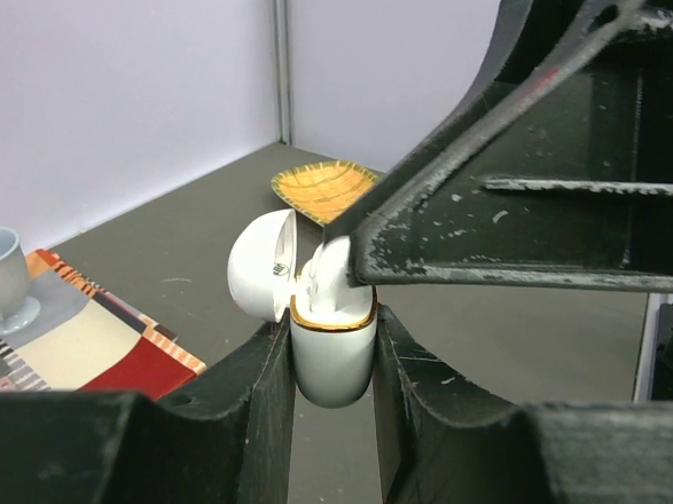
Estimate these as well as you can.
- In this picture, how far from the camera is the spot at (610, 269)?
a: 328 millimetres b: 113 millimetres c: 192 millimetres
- b
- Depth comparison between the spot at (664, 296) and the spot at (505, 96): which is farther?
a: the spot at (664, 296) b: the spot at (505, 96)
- a
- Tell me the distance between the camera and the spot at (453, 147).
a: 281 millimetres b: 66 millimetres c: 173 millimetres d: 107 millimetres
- d
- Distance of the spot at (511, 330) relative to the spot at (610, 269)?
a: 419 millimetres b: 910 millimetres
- a
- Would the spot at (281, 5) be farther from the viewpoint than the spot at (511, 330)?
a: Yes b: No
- a
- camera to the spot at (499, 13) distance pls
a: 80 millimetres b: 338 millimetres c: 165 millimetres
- c
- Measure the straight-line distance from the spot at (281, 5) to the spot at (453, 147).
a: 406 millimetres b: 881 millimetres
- b
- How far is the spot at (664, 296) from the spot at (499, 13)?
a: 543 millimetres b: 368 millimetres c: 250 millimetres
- a
